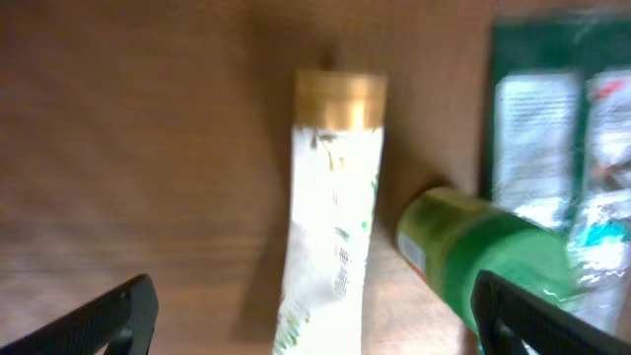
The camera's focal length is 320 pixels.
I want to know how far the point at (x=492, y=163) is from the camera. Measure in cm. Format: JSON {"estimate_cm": 22.9}
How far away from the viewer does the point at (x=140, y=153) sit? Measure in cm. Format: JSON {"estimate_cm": 19.2}
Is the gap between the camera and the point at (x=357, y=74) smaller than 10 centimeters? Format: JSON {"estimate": false}
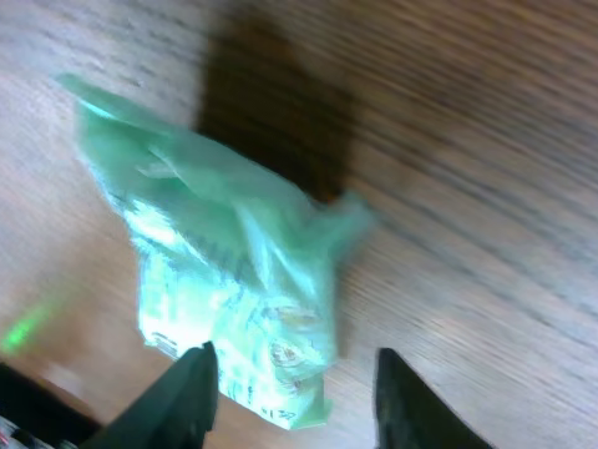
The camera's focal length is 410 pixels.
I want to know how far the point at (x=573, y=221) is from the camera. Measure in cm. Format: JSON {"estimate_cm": 9.6}
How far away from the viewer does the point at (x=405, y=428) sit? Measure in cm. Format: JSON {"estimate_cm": 7.2}
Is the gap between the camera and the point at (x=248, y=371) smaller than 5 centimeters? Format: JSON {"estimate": false}
